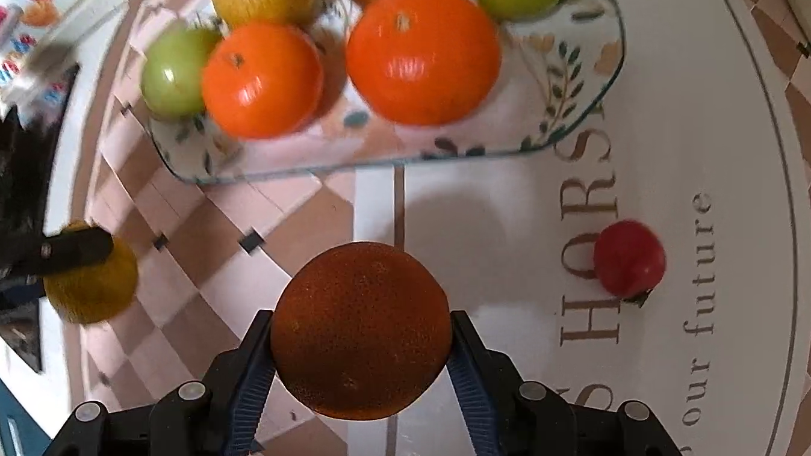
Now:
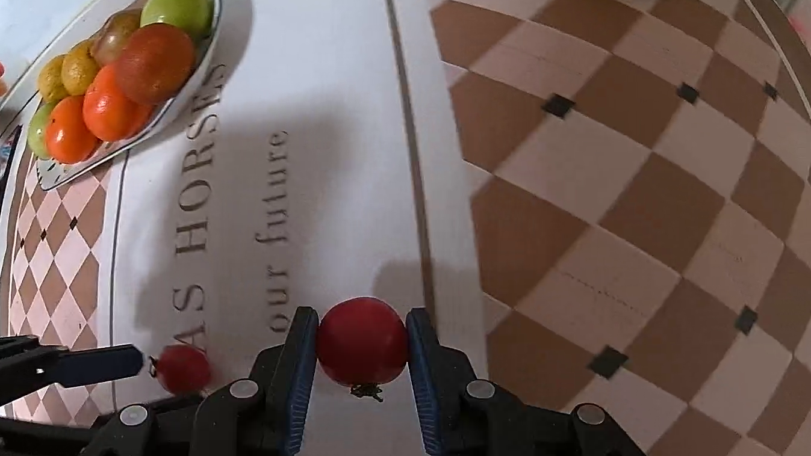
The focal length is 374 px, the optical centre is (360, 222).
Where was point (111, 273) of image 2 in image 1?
hidden
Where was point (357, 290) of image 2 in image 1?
[753, 378]
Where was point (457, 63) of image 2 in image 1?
[810, 164]
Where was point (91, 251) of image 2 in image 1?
hidden
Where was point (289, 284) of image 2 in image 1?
[709, 377]
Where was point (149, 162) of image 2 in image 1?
[471, 174]
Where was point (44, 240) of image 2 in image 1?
[165, 252]
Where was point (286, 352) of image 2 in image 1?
on the gripper
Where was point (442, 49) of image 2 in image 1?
[800, 143]
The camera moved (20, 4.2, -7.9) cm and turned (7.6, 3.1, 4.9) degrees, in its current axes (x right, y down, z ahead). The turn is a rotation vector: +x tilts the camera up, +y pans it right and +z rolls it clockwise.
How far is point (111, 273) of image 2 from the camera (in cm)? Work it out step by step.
Same point in image 1: hidden, so can't triangulate
Depth ≈ 23.4 cm
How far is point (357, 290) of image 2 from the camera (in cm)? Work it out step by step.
Same point in image 1: (753, 378)
Lens distortion: too large to triangulate
Depth ≈ 16.9 cm
